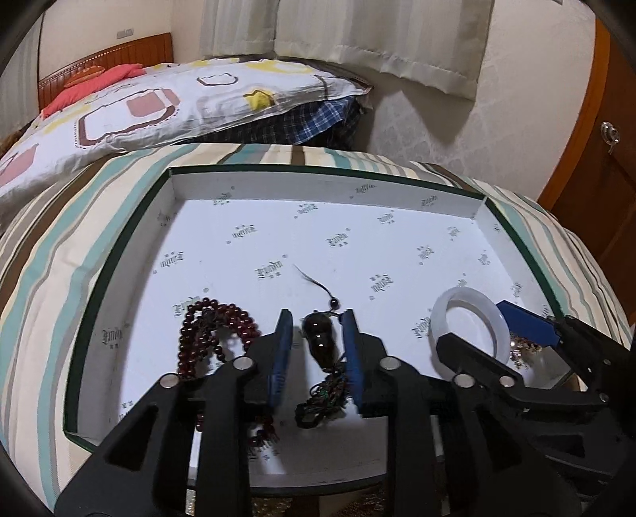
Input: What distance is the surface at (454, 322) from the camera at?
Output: around 0.150 meters
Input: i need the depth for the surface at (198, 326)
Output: around 0.112 meters
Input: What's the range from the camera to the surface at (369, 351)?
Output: around 0.087 meters
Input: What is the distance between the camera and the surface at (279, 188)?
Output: around 0.204 meters
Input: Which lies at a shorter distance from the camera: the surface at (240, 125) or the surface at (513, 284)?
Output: the surface at (513, 284)
